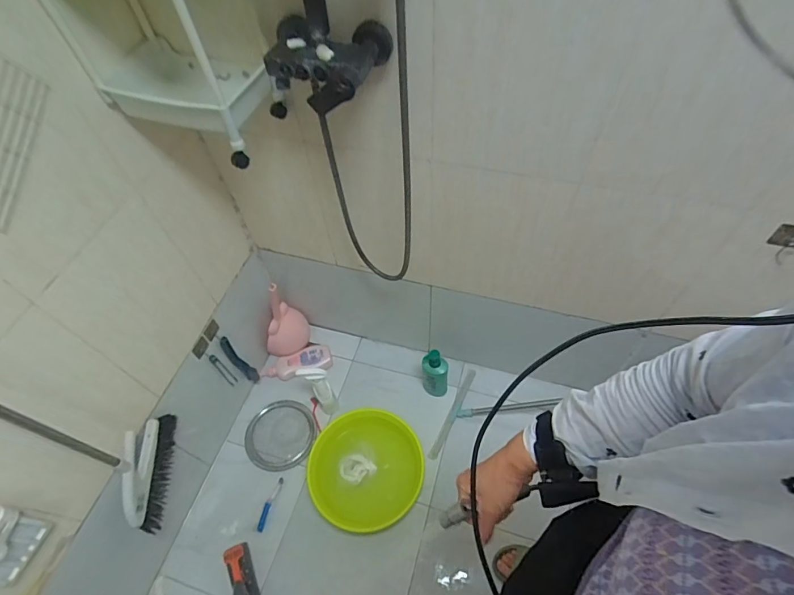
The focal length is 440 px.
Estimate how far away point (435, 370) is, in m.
1.505
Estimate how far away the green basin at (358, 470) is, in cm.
141.2
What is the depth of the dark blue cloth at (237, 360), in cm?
154.5
